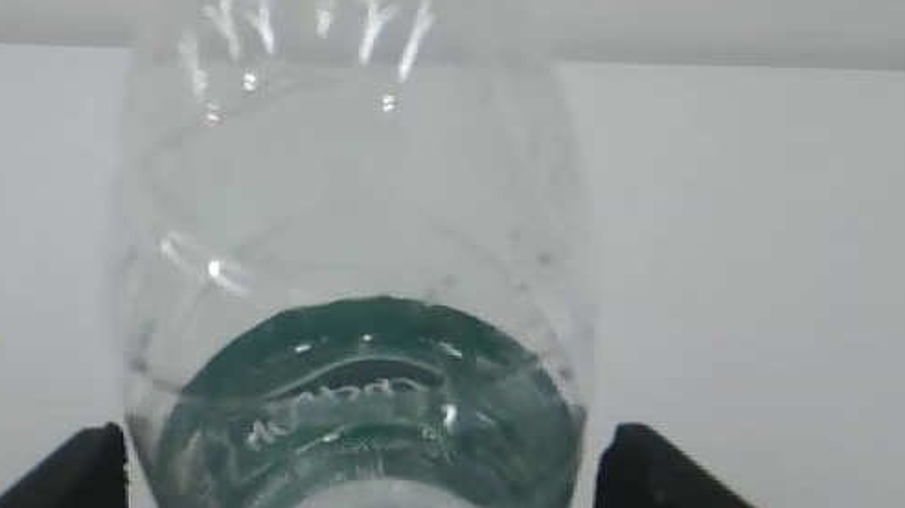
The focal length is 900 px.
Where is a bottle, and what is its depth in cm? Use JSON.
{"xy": [335, 74], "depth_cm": 39.6}
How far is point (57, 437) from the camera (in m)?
0.229
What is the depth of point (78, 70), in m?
0.404
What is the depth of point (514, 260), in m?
0.281
